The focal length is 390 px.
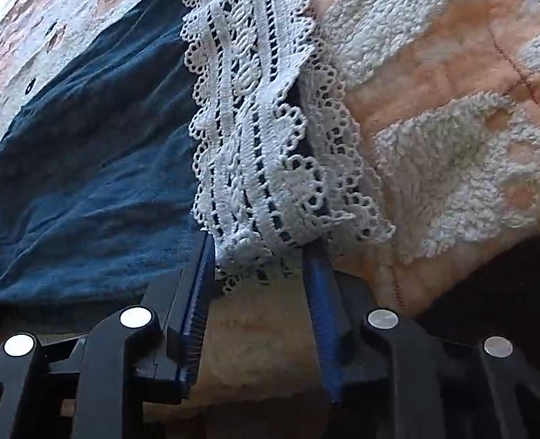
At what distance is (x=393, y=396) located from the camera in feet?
0.198

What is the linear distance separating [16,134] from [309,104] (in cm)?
23.8

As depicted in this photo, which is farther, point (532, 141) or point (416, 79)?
point (416, 79)

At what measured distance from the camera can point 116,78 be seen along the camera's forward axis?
0.205 meters

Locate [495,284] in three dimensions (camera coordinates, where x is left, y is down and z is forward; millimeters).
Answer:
(-76, 25, 116)

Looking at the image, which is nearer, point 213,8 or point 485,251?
point 485,251

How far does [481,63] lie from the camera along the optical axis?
0.120 m

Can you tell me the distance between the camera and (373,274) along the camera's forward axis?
0.134 m

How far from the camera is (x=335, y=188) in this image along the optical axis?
0.119 m

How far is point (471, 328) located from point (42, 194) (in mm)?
266

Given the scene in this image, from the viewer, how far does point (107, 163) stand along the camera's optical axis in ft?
0.686

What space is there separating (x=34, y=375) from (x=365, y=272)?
0.108m

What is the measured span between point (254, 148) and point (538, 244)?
105 mm

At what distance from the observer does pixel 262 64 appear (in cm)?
15.3

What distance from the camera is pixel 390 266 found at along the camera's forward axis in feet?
0.434

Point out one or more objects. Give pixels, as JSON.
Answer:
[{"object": "lace hem", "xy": [255, 110]}]

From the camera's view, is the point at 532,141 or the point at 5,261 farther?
the point at 5,261

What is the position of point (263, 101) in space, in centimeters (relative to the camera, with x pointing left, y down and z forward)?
(0.2, -4.4, 14.1)
